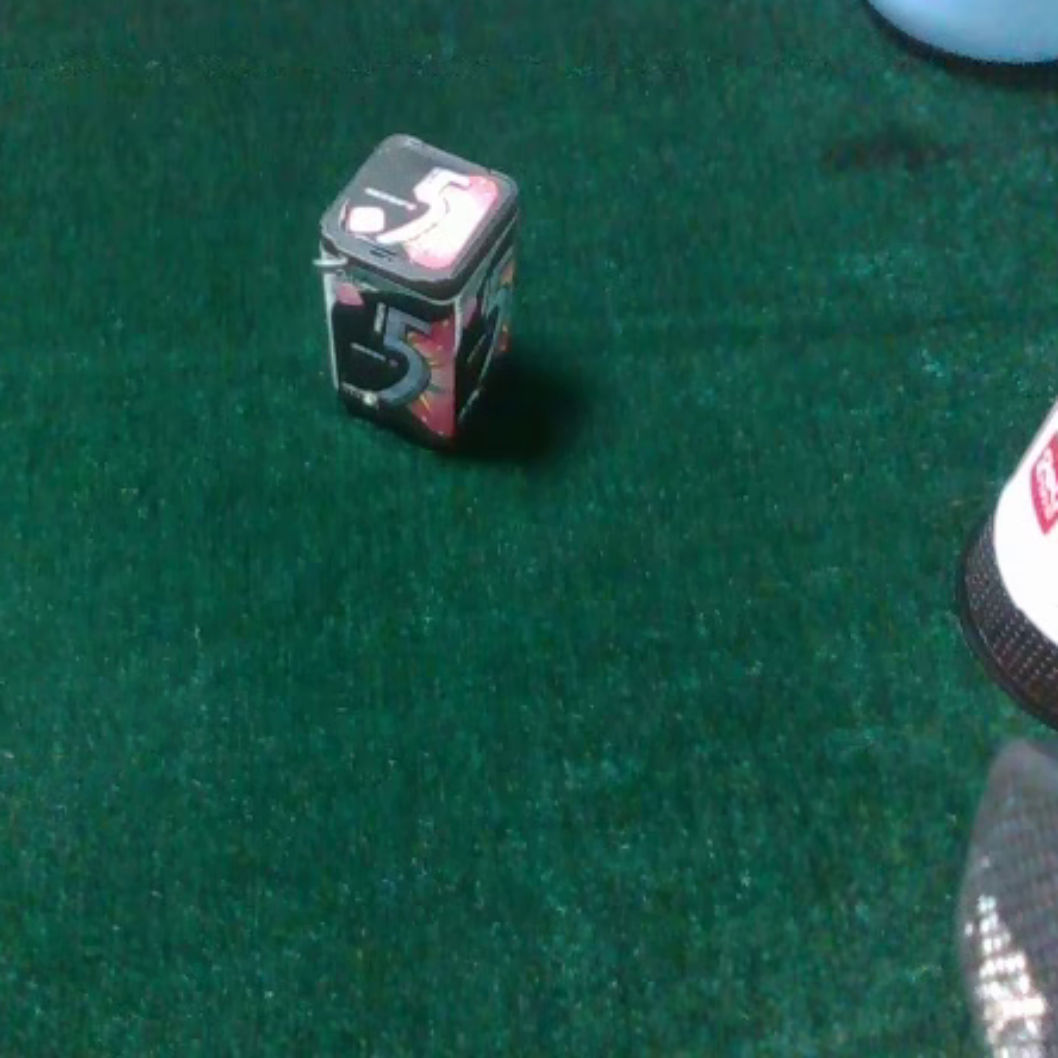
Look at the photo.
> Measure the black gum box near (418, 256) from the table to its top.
It's 0.080m tall.
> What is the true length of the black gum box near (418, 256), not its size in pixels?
0.085m.
